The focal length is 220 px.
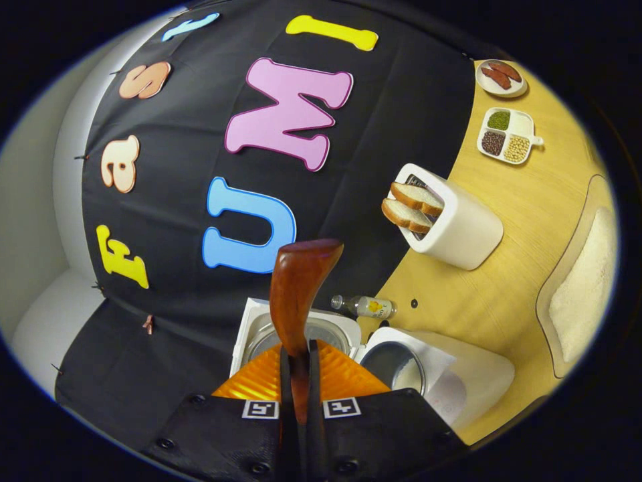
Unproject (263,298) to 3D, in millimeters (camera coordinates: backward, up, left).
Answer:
(-701, -227, 196)

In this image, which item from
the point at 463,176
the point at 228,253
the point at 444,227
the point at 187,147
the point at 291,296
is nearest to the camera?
the point at 291,296

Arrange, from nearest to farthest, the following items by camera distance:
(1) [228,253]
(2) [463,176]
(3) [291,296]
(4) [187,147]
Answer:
1. (3) [291,296]
2. (2) [463,176]
3. (4) [187,147]
4. (1) [228,253]

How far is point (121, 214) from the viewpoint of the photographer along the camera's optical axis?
560mm

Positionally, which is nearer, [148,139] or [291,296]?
[291,296]

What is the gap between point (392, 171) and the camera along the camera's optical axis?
555mm

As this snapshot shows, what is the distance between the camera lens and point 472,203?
26.0cm

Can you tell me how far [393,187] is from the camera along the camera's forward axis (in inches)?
14.24

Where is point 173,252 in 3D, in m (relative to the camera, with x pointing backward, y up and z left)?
(-0.626, -0.045, 0.519)

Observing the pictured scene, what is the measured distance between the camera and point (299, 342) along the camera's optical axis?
10.8cm

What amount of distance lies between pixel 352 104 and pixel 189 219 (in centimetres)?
64.4

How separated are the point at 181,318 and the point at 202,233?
1.358 ft

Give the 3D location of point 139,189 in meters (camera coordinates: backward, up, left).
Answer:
(-0.546, 0.225, 0.651)

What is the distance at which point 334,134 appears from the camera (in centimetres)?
51.1

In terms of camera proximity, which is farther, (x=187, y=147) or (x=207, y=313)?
(x=207, y=313)

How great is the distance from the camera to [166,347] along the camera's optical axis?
656 mm

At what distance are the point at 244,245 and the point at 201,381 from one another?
825 millimetres

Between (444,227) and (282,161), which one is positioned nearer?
(444,227)

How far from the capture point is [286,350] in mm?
111

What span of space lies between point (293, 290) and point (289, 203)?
1.765ft

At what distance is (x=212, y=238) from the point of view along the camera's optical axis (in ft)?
2.102

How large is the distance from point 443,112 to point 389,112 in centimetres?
18.5

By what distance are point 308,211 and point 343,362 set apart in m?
0.545
